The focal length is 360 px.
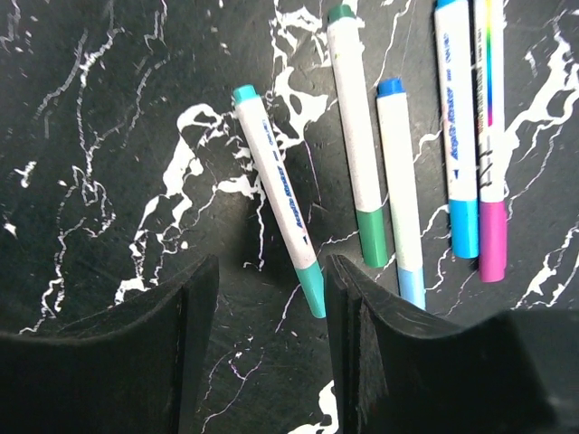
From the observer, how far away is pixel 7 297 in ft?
0.680

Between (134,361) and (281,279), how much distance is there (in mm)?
135

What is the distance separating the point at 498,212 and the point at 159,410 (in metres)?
0.165

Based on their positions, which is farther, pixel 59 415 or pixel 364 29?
pixel 364 29

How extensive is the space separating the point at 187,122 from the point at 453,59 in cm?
12.6

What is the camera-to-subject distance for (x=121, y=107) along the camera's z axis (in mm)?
175

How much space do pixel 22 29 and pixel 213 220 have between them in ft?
0.419

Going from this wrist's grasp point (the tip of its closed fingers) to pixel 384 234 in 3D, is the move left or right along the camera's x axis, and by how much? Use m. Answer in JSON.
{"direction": "right", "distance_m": 0.055}

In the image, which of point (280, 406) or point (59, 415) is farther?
point (280, 406)

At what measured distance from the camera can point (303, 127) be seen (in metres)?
0.174

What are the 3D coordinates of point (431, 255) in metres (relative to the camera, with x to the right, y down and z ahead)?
(0.074, 0.019, 0.187)

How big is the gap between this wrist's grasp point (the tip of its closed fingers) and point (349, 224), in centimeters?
5.5

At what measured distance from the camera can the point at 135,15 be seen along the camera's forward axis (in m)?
0.164

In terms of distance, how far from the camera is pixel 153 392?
72mm

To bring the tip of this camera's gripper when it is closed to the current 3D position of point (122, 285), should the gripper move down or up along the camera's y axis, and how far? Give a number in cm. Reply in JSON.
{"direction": "down", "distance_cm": 2.0}

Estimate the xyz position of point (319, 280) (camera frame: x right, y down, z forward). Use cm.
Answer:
(1.6, 3.2, 18.9)

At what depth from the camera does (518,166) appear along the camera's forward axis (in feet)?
0.569

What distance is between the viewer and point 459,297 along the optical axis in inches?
7.60

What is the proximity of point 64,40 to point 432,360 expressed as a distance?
20.4 centimetres

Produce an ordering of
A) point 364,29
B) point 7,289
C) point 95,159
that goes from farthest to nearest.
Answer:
1. point 7,289
2. point 95,159
3. point 364,29

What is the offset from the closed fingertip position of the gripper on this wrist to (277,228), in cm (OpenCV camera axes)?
(0.1, -1.3, 3.8)

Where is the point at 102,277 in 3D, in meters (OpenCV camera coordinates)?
(-0.106, 0.032, 0.200)

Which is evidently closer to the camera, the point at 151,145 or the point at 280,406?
the point at 151,145

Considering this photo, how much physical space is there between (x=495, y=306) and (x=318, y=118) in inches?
5.50

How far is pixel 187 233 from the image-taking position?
0.627 ft

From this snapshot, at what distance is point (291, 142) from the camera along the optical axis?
176mm

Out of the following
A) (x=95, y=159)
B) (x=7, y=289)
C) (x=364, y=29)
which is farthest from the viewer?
(x=7, y=289)
